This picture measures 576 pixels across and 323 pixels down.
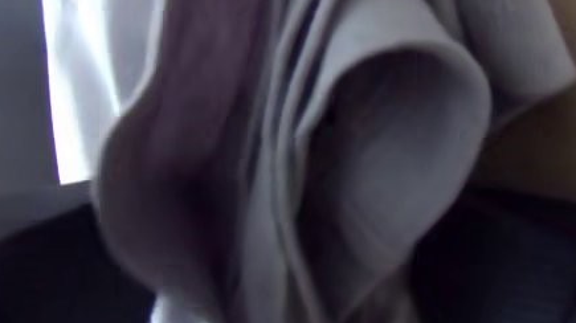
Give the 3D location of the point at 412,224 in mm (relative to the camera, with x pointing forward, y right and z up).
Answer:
(75, 21, -11)

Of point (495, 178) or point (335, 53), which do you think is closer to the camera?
point (335, 53)

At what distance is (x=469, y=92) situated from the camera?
0.209ft

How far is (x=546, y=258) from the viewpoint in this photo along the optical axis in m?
0.06

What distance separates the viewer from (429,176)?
0.07 meters

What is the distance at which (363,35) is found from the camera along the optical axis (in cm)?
6.0

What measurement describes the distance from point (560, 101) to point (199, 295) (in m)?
0.08

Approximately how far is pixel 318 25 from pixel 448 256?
5.2 cm

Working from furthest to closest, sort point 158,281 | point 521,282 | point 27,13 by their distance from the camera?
point 27,13 → point 158,281 → point 521,282

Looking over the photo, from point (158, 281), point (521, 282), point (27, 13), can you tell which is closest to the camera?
point (521, 282)

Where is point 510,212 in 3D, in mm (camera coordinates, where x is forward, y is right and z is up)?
(68, 36, -10)

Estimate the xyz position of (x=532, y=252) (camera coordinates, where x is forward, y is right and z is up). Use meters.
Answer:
(0.059, 0.035, -0.015)

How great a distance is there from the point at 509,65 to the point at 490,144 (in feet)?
0.07

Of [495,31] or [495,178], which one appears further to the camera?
[495,178]

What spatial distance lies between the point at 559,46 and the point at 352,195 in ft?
0.15

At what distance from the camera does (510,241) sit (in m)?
0.07

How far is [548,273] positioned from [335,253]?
0.04 m

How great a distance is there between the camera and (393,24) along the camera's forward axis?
0.06 metres

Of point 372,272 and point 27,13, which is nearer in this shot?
point 372,272

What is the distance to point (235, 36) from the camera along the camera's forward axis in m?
0.08

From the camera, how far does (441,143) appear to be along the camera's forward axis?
0.07 meters

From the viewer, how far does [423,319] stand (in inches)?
3.88

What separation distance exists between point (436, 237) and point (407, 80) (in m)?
0.04
